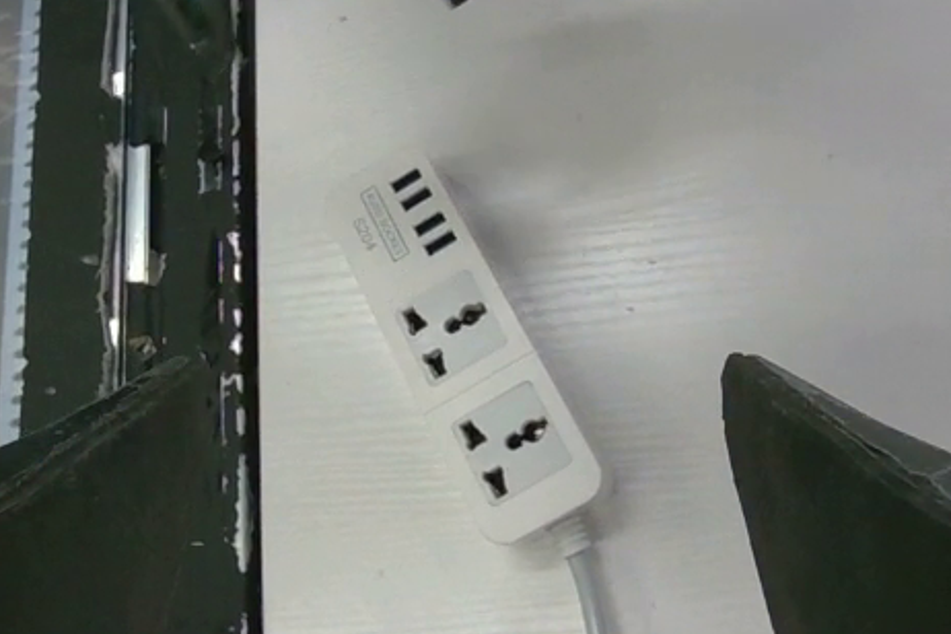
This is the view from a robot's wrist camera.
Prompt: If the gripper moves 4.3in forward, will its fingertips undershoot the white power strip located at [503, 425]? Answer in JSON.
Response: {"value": false}

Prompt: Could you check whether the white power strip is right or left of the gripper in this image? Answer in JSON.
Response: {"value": "right"}

